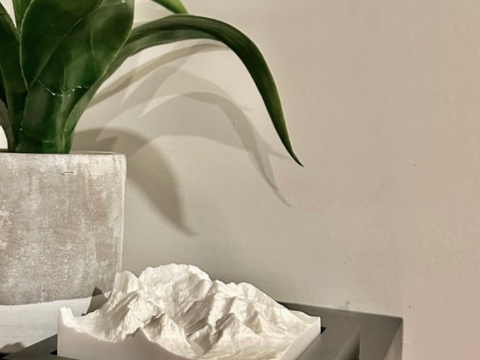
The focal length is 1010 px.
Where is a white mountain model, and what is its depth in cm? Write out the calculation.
Location: (190, 329)
Edge pixels: (59, 319), (315, 337)
Apparent size = √((315 - 59)² + (337 - 319)²) = 257 px
Actual size ≈ 19.2 cm
Depth = focal length · actual size / apparent size = 1010 · 19.2 / 257 = 75.5 cm
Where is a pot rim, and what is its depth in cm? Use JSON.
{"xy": [19, 153], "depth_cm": 83.1}
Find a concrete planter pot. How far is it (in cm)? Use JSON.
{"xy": [19, 242], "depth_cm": 82.2}
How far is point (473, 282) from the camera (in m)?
0.944
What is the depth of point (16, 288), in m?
0.826
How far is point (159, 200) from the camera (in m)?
1.093
